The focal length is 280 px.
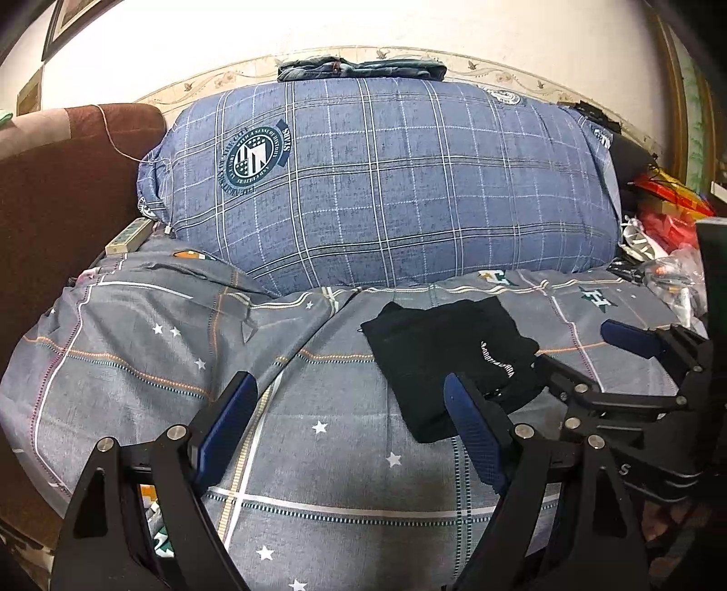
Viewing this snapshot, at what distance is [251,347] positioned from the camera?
1.374 ft

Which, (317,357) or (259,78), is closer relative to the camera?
(317,357)

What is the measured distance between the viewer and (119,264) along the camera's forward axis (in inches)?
14.92

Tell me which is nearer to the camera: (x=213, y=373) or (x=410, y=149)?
(x=213, y=373)

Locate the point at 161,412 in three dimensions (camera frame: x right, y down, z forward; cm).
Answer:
(-21.1, 12.7, 24.1)

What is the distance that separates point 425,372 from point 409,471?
0.121 m

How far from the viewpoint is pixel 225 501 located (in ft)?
0.702

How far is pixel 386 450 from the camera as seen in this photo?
26.2cm

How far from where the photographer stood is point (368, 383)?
0.340 m

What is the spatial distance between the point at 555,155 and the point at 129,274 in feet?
3.185

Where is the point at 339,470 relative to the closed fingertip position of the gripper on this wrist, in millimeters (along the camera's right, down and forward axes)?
(-11, 141, 117)

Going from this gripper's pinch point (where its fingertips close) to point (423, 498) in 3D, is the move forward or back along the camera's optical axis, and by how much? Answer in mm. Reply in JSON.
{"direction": "forward", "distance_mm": 83}

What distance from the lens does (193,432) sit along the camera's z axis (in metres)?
0.069

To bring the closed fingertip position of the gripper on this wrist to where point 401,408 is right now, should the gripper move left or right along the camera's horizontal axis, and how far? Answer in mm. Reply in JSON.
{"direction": "right", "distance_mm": 58}

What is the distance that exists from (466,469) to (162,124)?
1054 millimetres

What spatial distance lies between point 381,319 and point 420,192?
28.4cm

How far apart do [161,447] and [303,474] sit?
22.9cm

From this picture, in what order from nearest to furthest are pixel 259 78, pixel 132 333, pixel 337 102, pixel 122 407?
pixel 122 407 → pixel 132 333 → pixel 337 102 → pixel 259 78

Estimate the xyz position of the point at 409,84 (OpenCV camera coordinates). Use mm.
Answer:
(132, -476, 481)

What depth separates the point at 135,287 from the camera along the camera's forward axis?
34.4cm

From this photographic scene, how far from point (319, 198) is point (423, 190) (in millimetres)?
207

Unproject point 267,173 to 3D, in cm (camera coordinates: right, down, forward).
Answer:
(-16.3, -24.5, 49.6)

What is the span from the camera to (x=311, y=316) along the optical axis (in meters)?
0.447

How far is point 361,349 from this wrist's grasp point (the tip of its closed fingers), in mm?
265

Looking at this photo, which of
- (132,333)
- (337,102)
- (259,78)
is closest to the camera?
(132,333)

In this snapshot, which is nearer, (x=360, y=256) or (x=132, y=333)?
(x=132, y=333)

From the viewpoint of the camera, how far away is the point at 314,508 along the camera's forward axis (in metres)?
0.214
